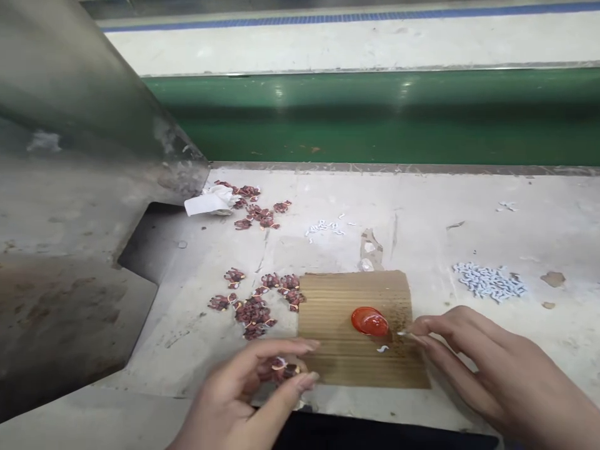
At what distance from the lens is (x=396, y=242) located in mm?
286

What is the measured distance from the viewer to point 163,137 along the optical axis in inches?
9.84

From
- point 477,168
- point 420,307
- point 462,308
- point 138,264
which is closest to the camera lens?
point 462,308

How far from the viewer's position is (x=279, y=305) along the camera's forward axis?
0.251m

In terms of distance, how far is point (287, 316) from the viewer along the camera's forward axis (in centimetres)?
24.5

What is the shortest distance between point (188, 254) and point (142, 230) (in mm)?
98

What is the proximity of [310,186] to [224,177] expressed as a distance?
0.156 m

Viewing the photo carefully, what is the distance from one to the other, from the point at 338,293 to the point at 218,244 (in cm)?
19.4

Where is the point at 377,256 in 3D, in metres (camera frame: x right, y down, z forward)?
(0.109, 0.058, 0.278)

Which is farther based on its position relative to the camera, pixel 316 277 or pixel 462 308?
pixel 316 277

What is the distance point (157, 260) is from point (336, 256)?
265 millimetres

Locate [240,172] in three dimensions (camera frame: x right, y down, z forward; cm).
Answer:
(-10.7, -12.5, 35.9)

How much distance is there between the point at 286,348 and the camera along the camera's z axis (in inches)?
6.21

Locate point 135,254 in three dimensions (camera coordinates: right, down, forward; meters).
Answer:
(-0.252, 0.060, 0.298)

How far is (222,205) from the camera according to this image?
0.283 meters

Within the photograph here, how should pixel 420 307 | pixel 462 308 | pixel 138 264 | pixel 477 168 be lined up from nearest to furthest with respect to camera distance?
pixel 462 308
pixel 420 307
pixel 138 264
pixel 477 168

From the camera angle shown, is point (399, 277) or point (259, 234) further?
point (259, 234)

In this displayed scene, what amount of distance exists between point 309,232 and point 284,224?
42 mm

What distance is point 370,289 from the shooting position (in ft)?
0.832

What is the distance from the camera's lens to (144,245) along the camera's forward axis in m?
0.303

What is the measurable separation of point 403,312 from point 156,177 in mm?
377

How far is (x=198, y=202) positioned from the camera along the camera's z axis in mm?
270
